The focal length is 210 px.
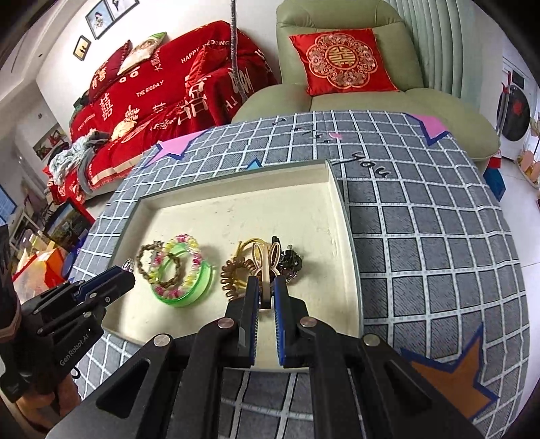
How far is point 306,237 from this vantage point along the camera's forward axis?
0.681ft

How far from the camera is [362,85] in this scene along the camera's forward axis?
0.623 meters

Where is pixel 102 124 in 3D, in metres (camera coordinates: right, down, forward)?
(-1.641, -1.075, 1.411)

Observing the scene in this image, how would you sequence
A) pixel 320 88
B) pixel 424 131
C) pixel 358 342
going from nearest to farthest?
1. pixel 358 342
2. pixel 424 131
3. pixel 320 88

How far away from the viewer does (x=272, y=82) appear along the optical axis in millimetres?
1146

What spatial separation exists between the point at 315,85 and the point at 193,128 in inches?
21.78

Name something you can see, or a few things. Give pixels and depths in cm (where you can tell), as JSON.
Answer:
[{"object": "yellow elastic band", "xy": [243, 246]}, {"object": "beige rabbit-ear hair clip", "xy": [266, 266], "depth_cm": 13.5}, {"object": "brown coiled hair tie", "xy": [233, 275]}]

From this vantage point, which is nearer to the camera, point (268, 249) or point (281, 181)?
point (268, 249)

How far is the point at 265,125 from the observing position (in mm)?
382

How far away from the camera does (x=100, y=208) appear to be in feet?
4.644

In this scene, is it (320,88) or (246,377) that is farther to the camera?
(320,88)

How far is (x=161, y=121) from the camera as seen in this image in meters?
0.926

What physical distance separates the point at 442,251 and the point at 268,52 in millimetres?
1545

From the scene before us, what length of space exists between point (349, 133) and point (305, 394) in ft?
1.170

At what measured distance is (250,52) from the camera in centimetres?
96.8

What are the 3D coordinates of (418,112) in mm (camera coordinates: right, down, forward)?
(514, -394, 464)

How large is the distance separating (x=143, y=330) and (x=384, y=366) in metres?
0.236

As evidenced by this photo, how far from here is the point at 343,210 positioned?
0.178 metres
